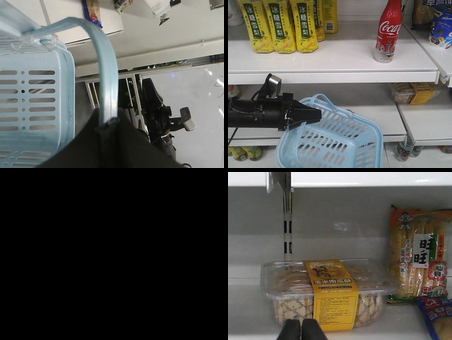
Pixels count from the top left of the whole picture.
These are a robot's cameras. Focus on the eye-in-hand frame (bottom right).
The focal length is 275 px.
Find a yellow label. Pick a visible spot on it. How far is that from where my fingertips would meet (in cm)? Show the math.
Where the fingertips would meet: pixel (301, 338), depth ≈ 12.0 cm
Yellow label: pixel (330, 292), depth ≈ 44.2 cm
Ahead = object depth - fingertip depth = 44.2 - 12.0 = 32.2 cm
Right of the fingertips ≈ 4.5 cm
Down from the fingertips ≈ 0.7 cm
Distance = sqrt(ahead^2 + right^2 + down^2) = sqrt(32.2^2 + 4.5^2 + 0.7^2) = 32.5 cm
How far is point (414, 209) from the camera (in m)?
0.608
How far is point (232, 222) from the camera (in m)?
0.619
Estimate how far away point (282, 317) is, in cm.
47.8
